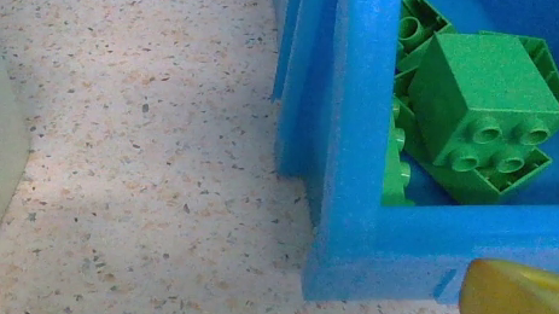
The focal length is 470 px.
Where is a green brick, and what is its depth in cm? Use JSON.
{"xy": [483, 105], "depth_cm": 15.1}
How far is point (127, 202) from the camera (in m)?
0.188
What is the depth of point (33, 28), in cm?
25.8
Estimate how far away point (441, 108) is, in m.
0.167
